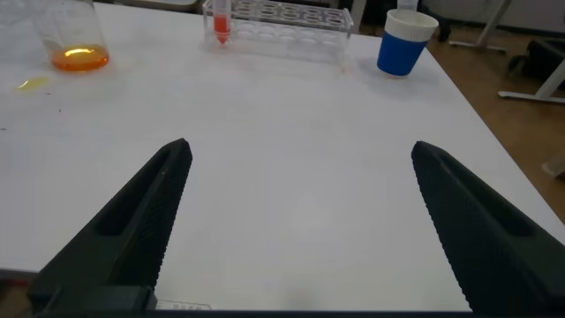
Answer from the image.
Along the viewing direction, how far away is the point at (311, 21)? 490 mm
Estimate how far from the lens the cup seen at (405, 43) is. 439 mm
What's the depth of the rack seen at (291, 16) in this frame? 499 mm
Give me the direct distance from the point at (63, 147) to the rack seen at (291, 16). 398 mm
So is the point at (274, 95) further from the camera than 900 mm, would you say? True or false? false
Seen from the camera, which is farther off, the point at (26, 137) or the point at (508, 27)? the point at (508, 27)
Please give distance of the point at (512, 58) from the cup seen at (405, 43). 2913 mm
